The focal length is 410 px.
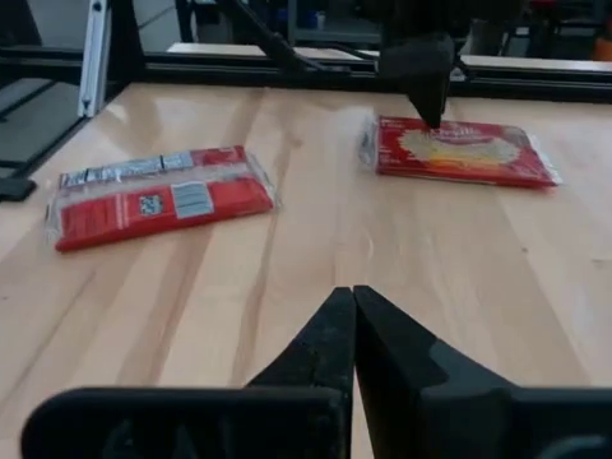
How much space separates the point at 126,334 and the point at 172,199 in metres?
0.114

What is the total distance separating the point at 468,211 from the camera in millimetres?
336

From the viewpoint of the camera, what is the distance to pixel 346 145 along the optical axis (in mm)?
415

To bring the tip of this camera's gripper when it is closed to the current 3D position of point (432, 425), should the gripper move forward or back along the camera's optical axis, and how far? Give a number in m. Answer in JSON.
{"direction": "back", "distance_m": 0.056}

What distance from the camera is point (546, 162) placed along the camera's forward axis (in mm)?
393

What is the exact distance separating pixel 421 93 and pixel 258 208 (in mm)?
192

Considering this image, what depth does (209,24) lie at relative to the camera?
7.999 feet

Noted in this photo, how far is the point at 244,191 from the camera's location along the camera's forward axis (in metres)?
0.327

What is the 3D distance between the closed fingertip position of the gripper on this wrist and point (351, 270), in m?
0.173

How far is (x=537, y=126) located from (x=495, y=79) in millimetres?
102

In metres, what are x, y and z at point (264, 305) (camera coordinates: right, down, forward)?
(-0.026, 0.047, 0.256)

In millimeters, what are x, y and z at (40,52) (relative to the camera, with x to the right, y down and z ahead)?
(-364, -242, 563)

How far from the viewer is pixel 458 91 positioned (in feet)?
1.696

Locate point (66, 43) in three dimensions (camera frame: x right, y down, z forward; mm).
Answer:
(-351, -272, 602)

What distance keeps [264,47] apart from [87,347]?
40.9 cm

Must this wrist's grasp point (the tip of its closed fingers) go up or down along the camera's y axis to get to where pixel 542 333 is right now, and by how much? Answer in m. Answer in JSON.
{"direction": "down", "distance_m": 0.043}

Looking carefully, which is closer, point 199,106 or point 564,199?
point 564,199

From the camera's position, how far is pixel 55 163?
37.9 centimetres

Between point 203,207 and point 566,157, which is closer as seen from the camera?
point 203,207

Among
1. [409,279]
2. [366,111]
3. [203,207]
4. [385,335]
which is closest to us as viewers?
[385,335]

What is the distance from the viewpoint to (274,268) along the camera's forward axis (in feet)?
0.924

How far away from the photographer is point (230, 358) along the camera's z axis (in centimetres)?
22.7

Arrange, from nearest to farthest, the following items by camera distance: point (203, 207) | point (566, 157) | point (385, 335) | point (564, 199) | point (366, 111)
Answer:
point (385, 335), point (203, 207), point (564, 199), point (566, 157), point (366, 111)

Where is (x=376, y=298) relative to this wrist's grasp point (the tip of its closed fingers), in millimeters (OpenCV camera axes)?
(5, -3, -13)

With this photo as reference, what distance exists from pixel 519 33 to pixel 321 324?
2.850 m

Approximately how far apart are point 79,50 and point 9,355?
49.3 cm
